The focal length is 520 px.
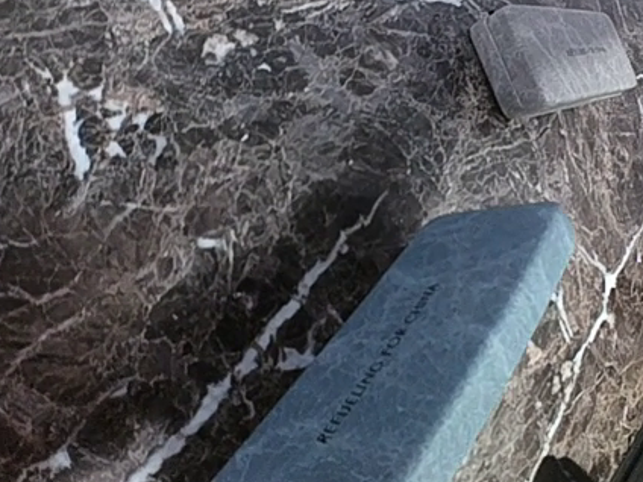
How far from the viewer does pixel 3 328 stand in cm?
14.7

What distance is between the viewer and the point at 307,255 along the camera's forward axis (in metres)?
0.209

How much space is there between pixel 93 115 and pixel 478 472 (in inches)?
9.15

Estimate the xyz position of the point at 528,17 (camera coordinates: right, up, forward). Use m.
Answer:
(0.122, 0.133, 0.273)

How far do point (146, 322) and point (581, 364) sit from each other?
25.3 cm

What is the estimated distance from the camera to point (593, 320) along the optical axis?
0.994ft

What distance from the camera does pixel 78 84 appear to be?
17.4 centimetres

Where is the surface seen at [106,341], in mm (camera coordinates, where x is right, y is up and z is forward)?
(-73, -34, 164)

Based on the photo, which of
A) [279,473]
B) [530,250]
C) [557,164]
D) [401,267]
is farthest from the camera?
[557,164]

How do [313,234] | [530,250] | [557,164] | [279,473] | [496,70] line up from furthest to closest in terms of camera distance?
[557,164]
[496,70]
[313,234]
[530,250]
[279,473]

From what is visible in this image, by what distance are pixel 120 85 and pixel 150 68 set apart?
0.58 inches

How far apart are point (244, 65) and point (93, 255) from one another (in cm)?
10.1

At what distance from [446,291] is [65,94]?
5.95 inches

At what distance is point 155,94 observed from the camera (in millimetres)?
188

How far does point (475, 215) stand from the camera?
19.2 cm

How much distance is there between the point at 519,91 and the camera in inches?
10.81

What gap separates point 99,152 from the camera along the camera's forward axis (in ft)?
0.572

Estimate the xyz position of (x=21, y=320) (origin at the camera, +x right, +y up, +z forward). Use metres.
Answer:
(-0.098, -0.027, 0.151)

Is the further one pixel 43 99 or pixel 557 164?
pixel 557 164

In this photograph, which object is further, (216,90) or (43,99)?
(216,90)

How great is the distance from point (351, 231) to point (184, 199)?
0.239 ft

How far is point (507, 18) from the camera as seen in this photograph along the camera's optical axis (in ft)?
0.870

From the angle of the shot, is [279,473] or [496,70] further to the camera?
[496,70]
